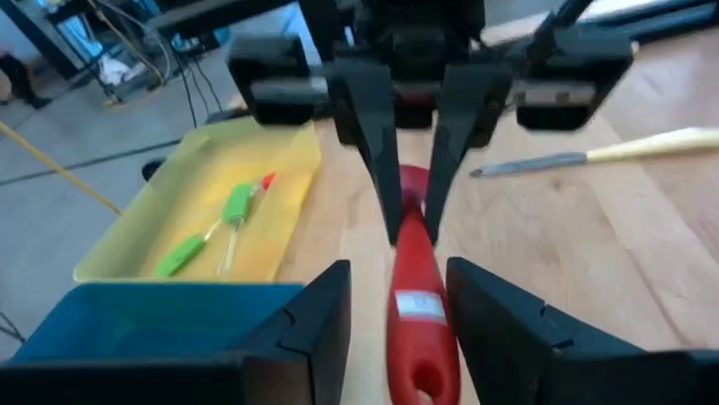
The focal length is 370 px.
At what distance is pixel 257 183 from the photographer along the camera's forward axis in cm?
46.5

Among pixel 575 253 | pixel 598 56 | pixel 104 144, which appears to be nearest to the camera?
pixel 598 56

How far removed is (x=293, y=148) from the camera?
404 millimetres

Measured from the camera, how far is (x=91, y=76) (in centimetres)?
468.3

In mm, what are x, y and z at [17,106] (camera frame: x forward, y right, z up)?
(4842, -4454, 1252)

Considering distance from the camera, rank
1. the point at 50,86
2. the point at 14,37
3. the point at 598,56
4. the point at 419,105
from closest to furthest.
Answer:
the point at 598,56
the point at 419,105
the point at 14,37
the point at 50,86

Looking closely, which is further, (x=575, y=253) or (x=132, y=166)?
(x=132, y=166)

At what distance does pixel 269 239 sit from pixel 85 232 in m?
2.488

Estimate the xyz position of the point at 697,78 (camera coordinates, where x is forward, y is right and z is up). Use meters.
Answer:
(0.383, 0.351, 0.128)

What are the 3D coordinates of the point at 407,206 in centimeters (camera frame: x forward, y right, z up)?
(15.3, 2.0, -0.2)

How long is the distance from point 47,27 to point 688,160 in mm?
5532

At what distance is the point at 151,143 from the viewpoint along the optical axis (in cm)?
294.3

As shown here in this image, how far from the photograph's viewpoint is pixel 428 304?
8.2 centimetres

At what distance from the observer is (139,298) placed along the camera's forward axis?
327 millimetres

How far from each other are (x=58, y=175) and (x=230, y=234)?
3.502 metres

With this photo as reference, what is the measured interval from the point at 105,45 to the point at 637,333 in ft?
17.235

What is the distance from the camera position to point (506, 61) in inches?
6.19

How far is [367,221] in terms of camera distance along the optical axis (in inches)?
14.96

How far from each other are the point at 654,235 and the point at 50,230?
3.099 m

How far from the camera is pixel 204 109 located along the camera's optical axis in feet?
10.309

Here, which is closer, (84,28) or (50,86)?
(84,28)

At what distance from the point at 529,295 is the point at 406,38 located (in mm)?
125
